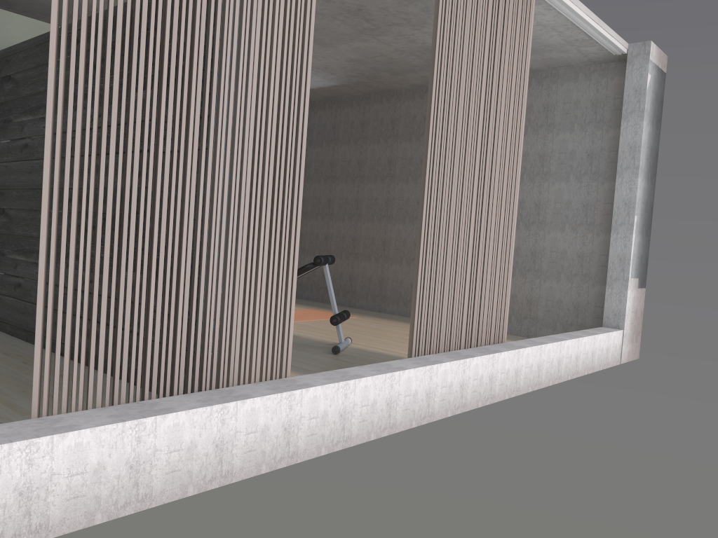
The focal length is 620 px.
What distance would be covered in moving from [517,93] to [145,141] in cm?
278

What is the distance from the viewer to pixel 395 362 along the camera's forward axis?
3.27 metres

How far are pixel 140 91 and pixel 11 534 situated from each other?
1430 millimetres

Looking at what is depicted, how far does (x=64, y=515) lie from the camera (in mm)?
1849

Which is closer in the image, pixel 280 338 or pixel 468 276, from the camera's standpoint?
pixel 280 338

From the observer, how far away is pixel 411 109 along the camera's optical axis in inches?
296

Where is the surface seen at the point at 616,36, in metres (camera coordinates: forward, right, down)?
(5.33, 2.21, -2.00)

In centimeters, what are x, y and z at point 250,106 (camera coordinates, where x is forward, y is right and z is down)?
(252, -44, -66)

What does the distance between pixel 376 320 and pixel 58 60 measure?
13.5ft

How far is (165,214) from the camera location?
2.25 m

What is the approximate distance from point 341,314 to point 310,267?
0.44m

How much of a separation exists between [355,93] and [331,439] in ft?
19.9

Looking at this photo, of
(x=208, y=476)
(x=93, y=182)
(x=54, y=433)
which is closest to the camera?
(x=54, y=433)

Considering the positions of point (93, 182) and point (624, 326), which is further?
point (624, 326)

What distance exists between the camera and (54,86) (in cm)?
194

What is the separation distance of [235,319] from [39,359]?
0.76m

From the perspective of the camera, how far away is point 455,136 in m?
3.65

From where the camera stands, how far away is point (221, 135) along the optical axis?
7.94 feet

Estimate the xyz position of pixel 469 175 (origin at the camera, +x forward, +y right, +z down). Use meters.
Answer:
(3.79, 0.67, -0.57)

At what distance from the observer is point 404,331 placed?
628 centimetres

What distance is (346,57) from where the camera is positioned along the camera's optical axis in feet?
21.1

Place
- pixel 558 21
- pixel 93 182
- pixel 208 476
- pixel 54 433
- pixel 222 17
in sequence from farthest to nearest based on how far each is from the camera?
pixel 558 21 > pixel 222 17 > pixel 208 476 > pixel 93 182 > pixel 54 433
